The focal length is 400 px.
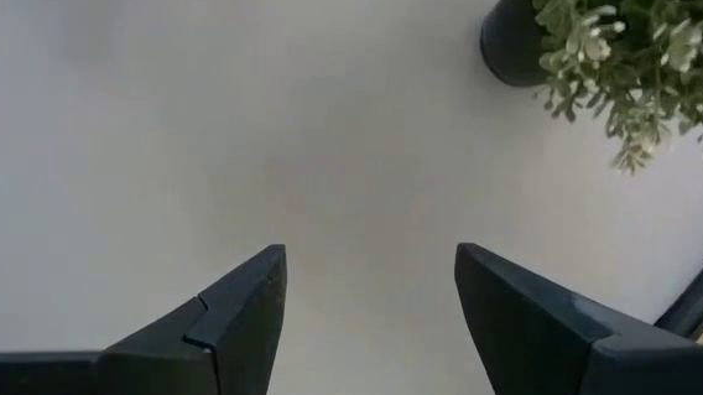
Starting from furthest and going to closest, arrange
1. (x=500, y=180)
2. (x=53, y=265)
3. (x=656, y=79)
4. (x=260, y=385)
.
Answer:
(x=500, y=180)
(x=53, y=265)
(x=656, y=79)
(x=260, y=385)

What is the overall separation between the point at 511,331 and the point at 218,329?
0.055 m

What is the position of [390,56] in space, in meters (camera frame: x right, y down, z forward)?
(0.026, -0.095, 0.274)

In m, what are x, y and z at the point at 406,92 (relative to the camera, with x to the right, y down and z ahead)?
(0.037, -0.071, 0.276)

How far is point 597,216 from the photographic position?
30.2 cm

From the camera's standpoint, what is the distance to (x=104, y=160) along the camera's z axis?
0.801 ft

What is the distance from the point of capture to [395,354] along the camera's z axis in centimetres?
27.7

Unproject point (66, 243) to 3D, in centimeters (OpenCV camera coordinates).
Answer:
(-17.4, 2.8, 24.1)

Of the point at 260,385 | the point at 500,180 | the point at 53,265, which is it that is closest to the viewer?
the point at 260,385

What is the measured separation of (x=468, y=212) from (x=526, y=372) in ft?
0.709

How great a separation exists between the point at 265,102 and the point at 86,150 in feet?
0.371

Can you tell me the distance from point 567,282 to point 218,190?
0.842 feet

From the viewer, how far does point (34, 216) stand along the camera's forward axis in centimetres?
23.8

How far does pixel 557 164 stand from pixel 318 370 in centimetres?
22.3

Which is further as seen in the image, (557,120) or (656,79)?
(557,120)

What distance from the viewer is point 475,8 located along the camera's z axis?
284 millimetres

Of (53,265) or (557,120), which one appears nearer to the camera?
(53,265)

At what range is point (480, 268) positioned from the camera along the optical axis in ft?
0.296

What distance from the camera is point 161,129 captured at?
0.818 feet

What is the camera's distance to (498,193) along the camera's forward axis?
288mm

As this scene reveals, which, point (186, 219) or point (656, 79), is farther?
point (186, 219)

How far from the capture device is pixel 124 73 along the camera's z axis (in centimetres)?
24.6

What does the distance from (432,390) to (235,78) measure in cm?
24.9
